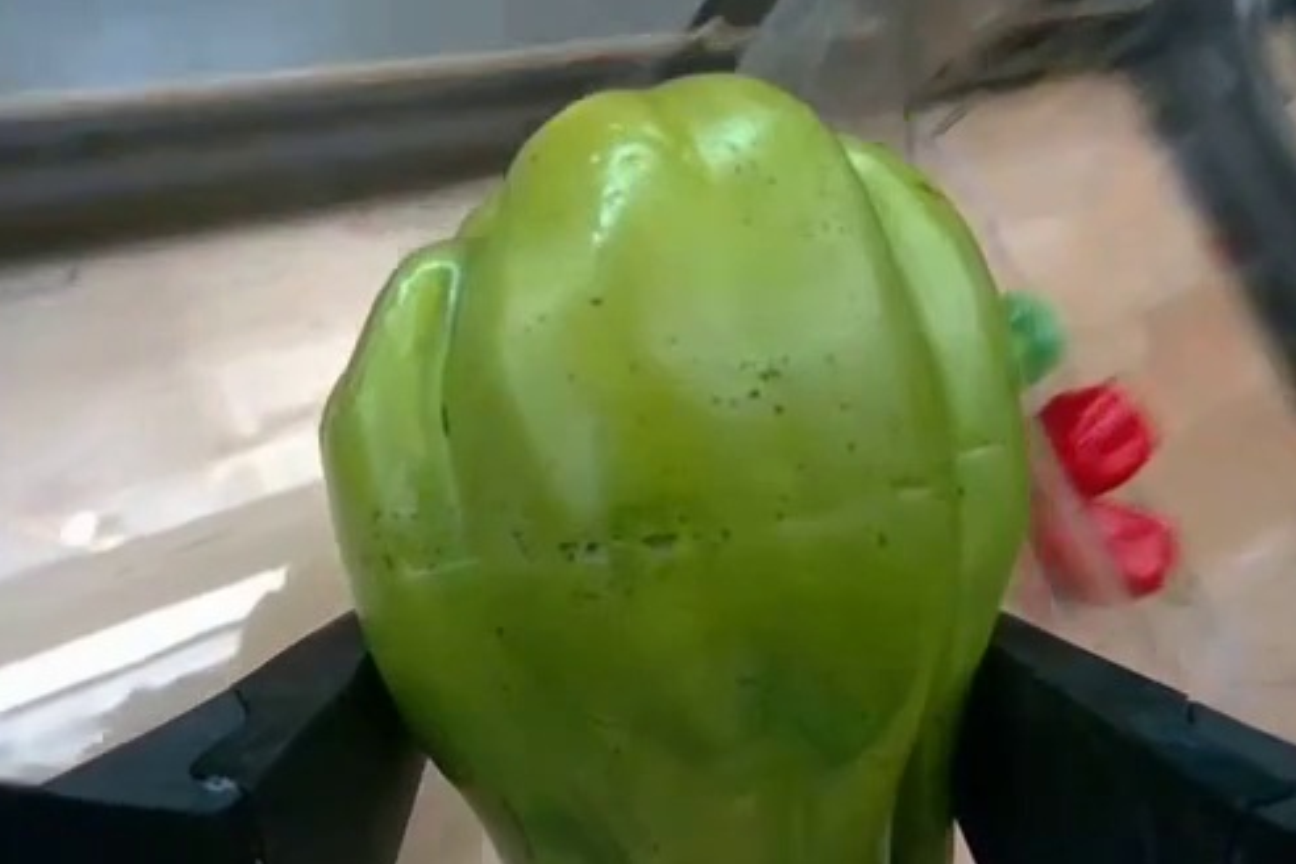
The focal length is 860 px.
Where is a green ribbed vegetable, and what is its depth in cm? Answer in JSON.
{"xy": [686, 496], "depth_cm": 7.0}
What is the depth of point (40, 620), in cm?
15.5
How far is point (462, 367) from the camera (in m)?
0.075
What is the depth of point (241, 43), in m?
0.193
